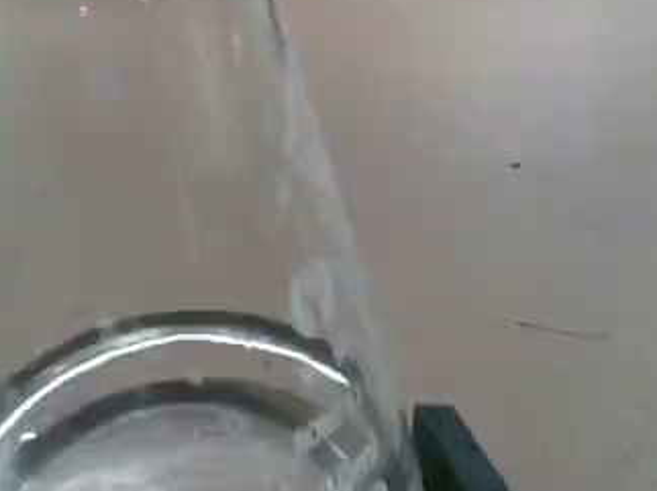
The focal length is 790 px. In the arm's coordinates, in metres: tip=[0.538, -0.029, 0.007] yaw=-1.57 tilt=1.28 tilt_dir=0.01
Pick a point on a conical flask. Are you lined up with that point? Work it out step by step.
Conical flask: at (156, 418)
Where the gripper would land if lowered straight down: (185, 411)
Gap right in the picture ≈ -0.004 m
Gap up in the picture ≈ -0.012 m
Picture right, in the arm's axes = (cos(yaw), sin(yaw)) = (cos(-1.57), sin(-1.57)) = (0.001, -1.000)
Picture up, in the arm's axes = (-sin(yaw), cos(yaw)) = (1.000, 0.001)
Move = gap right * picture right + gap up * picture up = -0.004 * (0.001, -1.000) + (-0.012) * (1.000, 0.001) = (-0.012, 0.004) m
New position = tip + move = (0.538, -0.029) + (-0.012, 0.004) = (0.526, -0.025) m
Length of the move = sqrt((-0.012)^2 + 0.004^2) = 0.013 m
Lined up (within 0.02 m)? 0.013 < 0.02, so yes
